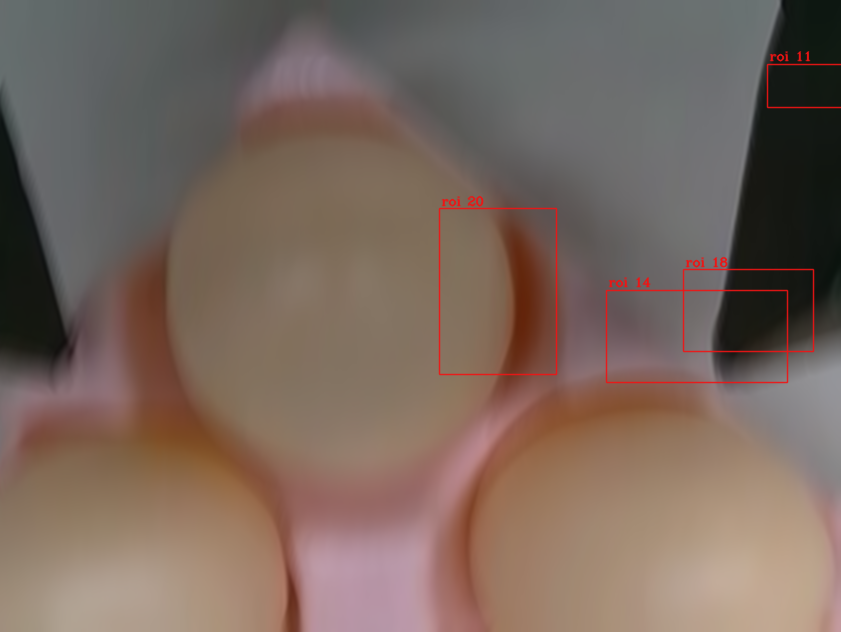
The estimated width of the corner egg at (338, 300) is 0.03 meters.
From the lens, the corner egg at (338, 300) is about 0.09 meters away.
